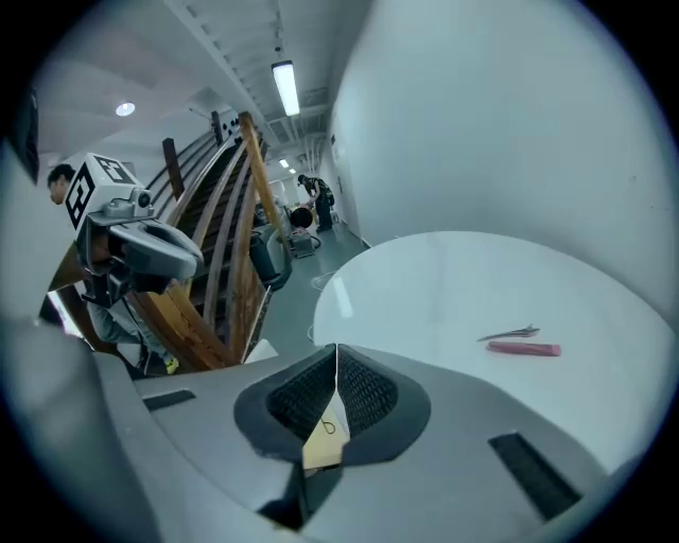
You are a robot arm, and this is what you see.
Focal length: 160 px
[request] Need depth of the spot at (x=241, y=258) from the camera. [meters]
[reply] Depth: 1.284m.
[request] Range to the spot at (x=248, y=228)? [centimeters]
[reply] Depth: 155.9cm.
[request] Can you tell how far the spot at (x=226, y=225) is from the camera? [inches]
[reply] I'd estimate 38.7in.
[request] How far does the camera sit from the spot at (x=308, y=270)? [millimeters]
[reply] It's about 2118mm away.
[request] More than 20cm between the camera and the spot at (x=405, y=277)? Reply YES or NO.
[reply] YES
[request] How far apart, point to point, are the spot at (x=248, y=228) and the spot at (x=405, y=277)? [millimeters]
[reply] Straight line: 1729mm.
